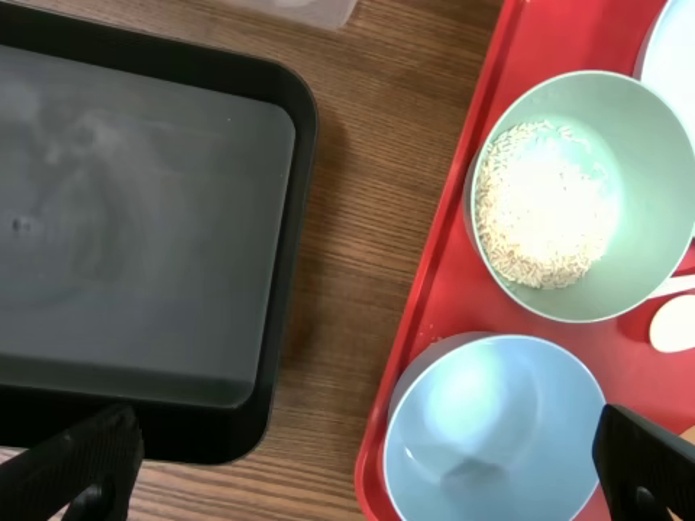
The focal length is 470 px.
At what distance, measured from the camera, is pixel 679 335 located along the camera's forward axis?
10.82 inches

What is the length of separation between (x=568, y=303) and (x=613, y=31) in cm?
15.6

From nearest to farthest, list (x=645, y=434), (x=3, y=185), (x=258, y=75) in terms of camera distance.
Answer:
(x=645, y=434)
(x=258, y=75)
(x=3, y=185)

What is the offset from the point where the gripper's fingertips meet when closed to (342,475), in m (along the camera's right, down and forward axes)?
(-0.007, 0.093, 0.181)

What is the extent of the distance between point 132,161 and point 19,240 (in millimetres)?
68

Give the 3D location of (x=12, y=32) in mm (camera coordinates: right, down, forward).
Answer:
(-148, -101, 214)

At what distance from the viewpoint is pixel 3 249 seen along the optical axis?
0.24 meters

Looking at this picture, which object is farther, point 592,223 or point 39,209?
point 592,223

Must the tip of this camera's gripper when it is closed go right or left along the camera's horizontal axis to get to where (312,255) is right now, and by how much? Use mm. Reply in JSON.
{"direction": "left", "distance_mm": 23}

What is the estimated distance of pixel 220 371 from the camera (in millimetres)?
257

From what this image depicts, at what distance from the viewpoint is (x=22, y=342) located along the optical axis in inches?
9.67

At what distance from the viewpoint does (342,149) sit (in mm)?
251

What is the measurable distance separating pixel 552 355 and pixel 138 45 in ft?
0.80

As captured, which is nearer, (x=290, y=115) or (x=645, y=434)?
(x=645, y=434)

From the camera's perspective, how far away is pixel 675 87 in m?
0.26

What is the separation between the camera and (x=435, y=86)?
0.826ft

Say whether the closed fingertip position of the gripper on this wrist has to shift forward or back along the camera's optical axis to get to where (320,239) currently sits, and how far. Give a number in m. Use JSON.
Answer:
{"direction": "forward", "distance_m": 0.161}

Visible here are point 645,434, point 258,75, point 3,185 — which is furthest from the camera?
point 3,185

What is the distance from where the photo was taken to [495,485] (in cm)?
27.2

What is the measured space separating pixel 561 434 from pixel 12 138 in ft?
1.06

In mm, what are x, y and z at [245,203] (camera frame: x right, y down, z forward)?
(-53, -30, 247)

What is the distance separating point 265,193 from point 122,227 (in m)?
0.07

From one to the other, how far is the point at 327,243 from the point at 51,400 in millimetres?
163

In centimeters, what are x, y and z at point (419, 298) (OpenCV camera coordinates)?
(3.9, 2.1, 25.2)

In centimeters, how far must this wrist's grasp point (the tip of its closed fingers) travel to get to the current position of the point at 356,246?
16.9

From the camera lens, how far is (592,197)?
26.0 cm

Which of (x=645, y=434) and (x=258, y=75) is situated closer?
(x=645, y=434)
